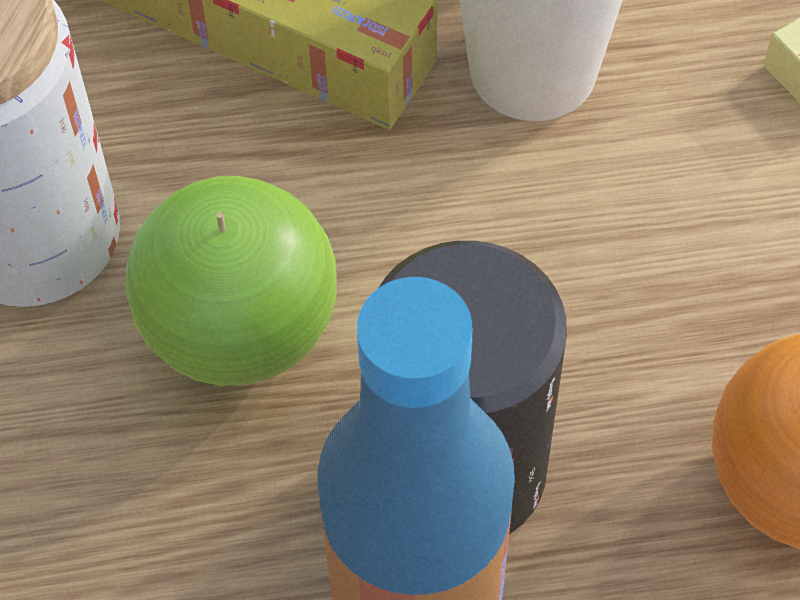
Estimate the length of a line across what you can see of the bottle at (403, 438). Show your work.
True size: about 5.3 cm
Edge pixels: (327, 438), (504, 438)
Size in the image = 504 - 327 = 177 px
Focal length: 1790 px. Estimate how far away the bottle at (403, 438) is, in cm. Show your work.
Distance = focal length * true size / size in the image = 1790 * 5.3 / 177 = 53.6 cm
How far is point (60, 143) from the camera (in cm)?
65.5
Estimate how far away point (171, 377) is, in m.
0.718
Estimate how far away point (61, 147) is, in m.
0.657
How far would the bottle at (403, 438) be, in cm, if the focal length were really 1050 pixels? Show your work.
Distance = focal length * true size / size in the image = 1050 * 5.3 / 177 = 31.4 cm
